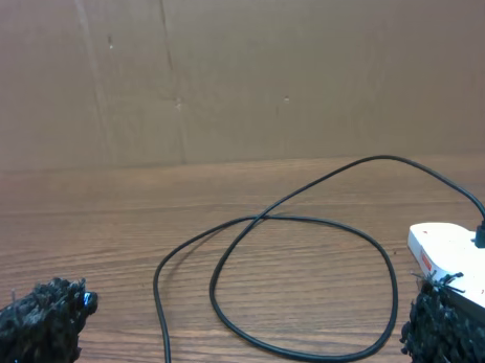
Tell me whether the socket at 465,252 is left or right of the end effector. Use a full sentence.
With the gripper as reference, the socket at 465,252 sits to the right.

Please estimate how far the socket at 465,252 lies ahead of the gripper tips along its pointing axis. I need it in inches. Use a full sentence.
Only counting the approach direction, the socket at 465,252 is forward of the fingertip plane by 6.4 inches.

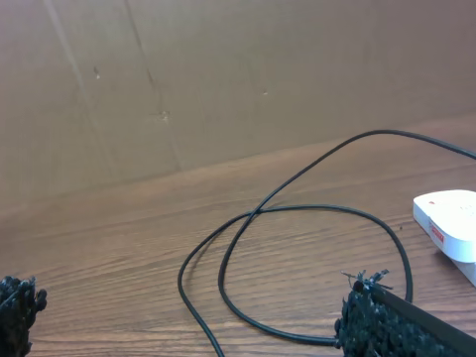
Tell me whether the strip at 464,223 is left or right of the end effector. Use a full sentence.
With the gripper as reference, the strip at 464,223 sits to the right.

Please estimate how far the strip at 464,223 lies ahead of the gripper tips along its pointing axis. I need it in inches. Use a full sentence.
Only counting the approach direction, the strip at 464,223 is forward of the fingertip plane by 6.3 inches.

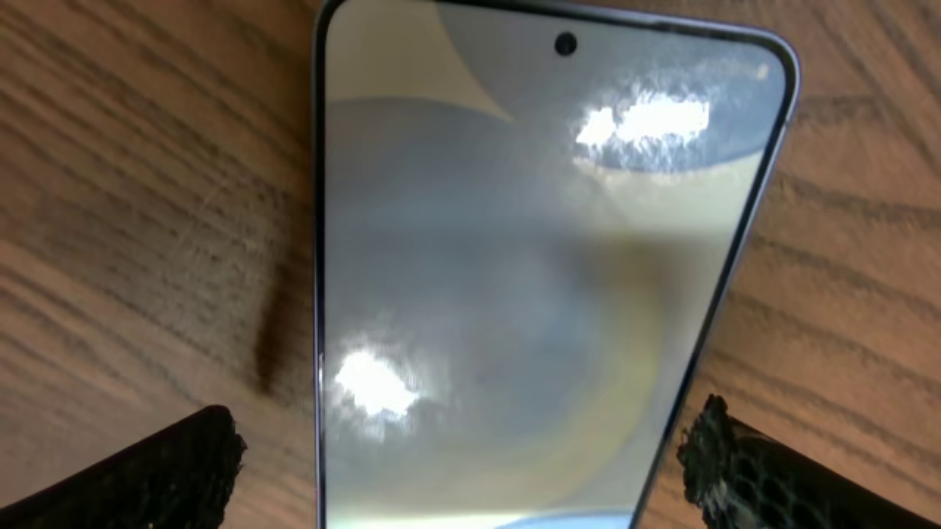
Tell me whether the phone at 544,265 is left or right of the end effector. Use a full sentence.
With the gripper as reference, the phone at 544,265 sits to the right.

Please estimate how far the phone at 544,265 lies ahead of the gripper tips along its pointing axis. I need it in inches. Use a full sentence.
Only counting the approach direction, the phone at 544,265 is forward of the fingertip plane by 0.4 inches.

